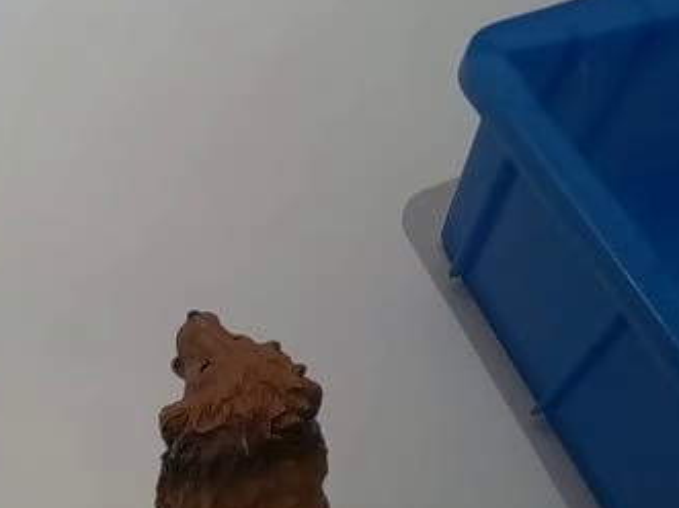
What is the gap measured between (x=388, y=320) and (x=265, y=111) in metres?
0.087

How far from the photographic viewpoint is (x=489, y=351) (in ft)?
0.761

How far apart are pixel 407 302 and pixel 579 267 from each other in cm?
6.4

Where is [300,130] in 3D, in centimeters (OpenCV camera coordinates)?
(-1.3, -4.1, 27.0)

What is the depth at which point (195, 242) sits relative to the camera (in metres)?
0.238

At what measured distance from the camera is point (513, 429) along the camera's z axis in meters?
0.219

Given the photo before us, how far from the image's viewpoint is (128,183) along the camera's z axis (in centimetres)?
24.7

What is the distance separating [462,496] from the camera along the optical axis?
206 mm

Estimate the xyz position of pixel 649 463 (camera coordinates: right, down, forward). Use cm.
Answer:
(6.7, 4.6, 18.3)

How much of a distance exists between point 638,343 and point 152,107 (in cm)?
16.9

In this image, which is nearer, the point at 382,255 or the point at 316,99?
the point at 382,255

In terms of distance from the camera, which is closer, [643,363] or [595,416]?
[643,363]

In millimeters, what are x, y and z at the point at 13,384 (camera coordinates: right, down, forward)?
(-86, 34, 202)

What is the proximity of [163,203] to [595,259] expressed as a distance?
131 mm

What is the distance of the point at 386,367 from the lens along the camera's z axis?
0.224 meters

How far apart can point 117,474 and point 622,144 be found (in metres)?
0.170

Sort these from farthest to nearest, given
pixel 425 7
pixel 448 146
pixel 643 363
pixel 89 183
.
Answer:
pixel 425 7 > pixel 448 146 > pixel 89 183 > pixel 643 363

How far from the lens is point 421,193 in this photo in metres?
0.262

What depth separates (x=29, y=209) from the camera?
235 millimetres

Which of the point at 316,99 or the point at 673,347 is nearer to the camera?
the point at 673,347

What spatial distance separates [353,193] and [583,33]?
85 millimetres

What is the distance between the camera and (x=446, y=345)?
0.231 meters

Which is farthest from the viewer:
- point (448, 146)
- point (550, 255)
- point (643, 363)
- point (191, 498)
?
point (448, 146)
